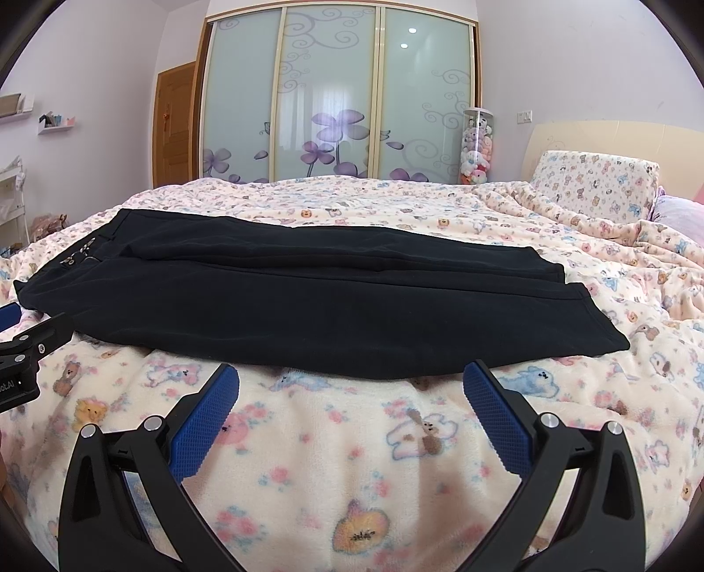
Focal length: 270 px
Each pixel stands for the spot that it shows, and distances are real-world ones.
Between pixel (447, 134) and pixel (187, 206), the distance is 82.4 inches.
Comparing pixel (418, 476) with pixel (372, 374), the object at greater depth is pixel (372, 374).
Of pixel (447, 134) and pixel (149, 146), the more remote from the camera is pixel (149, 146).
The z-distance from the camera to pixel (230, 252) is 12.9 inches.
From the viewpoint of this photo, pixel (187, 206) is 28.9 inches away.
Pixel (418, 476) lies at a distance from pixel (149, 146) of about 149.2 inches.
